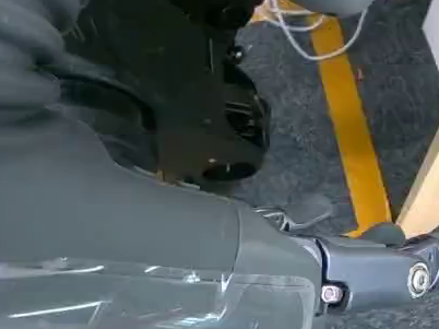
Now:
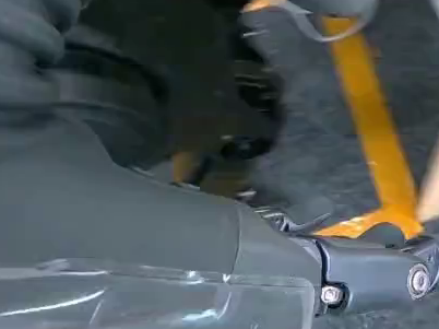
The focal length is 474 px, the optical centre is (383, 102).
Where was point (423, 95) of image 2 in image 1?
[405, 119]
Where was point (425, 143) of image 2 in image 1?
[403, 167]
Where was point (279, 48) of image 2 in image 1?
[266, 64]
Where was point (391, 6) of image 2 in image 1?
[379, 29]
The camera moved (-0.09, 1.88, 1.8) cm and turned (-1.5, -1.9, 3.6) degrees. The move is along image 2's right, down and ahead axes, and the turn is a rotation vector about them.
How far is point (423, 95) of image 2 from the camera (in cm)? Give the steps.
Match in image 1: (405, 119)
Lens distortion: small
Corrected for the turn = (405, 119) rotated by (1.5, 1.9, -3.6) degrees = (421, 105)
Shift in y = 105 - 95 = 10 px
Pixels from centre = 105 - 102 = 3 px
Depth = (focal length * move down - pixels from centre * move ahead) / shift = (474 * 1.88 - 3 * 1.8) / 10 = (891.12 - 5.4) / 10 = 885.72 / 10 = 88.6 cm
